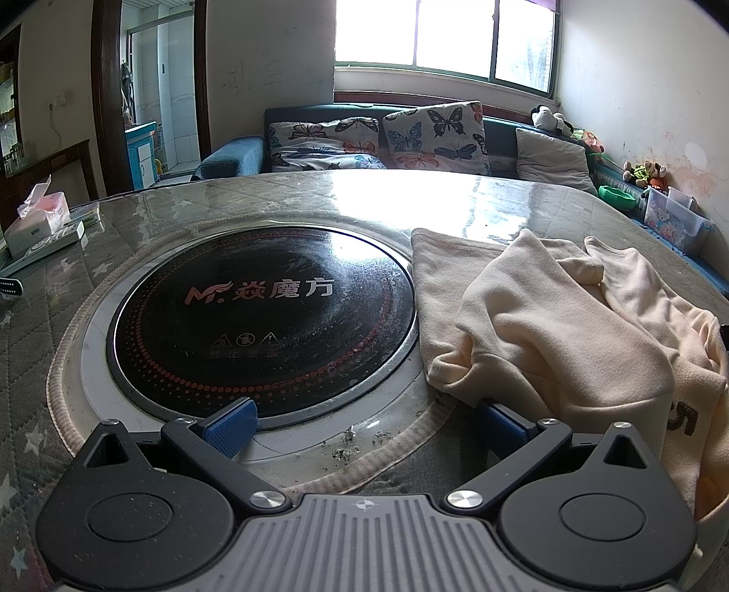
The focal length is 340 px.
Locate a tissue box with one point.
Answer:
[41, 213]

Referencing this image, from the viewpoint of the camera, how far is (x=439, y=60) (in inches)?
82.14

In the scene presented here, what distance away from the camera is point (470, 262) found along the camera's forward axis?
264mm

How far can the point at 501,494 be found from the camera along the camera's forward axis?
62 mm

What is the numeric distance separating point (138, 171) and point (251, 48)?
170.8cm

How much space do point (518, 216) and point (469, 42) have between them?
2.741 metres

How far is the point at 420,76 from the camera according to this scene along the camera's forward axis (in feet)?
6.798

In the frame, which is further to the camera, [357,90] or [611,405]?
[357,90]

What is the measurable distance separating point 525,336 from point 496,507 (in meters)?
0.112

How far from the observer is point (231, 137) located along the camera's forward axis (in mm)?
1675

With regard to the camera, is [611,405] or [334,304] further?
[334,304]

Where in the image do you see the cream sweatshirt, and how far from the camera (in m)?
(560,328), 0.153 m

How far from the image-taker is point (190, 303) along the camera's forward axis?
0.727ft

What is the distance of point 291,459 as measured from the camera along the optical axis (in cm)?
13.4

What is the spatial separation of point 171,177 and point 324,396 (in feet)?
12.382

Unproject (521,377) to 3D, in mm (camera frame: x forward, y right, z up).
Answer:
(137, 68, -25)

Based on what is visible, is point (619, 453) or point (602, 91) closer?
point (619, 453)

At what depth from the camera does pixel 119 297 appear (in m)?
0.224

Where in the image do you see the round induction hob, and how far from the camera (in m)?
(264, 318), 0.211 m

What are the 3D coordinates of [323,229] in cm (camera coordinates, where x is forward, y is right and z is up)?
(31.7, -4.3, 8.7)
